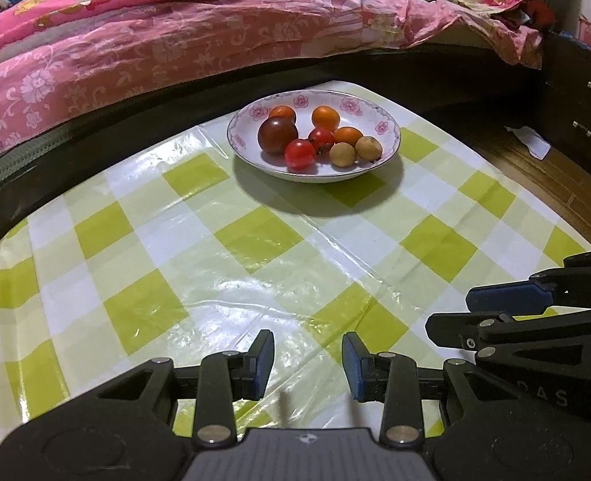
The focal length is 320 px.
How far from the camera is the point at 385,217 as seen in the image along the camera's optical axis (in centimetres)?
28.2

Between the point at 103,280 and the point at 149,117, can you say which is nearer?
the point at 103,280

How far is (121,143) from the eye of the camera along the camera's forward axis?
1.085ft

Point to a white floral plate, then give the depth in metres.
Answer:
(374, 115), 0.352 metres

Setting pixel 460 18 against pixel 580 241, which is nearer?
pixel 580 241

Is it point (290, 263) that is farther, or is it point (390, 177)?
point (390, 177)

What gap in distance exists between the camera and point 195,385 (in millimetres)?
93

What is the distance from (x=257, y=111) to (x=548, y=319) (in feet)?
1.169

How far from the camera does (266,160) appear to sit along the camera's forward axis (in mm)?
323

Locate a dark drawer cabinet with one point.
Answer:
[585,111]

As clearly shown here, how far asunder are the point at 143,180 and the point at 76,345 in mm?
188

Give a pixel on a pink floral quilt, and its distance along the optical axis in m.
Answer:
[176, 42], 0.310 m

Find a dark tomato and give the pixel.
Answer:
(277, 135)

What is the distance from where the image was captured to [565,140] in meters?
0.944

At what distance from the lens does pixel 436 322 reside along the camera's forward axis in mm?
150

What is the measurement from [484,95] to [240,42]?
809 millimetres

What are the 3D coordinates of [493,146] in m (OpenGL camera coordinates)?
(0.686, 0.341, -0.936)

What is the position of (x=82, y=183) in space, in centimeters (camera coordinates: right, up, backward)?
(-24.8, 7.1, -31.1)

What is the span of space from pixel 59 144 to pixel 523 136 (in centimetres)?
143.2

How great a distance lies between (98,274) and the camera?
0.785ft

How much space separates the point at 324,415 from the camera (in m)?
0.172
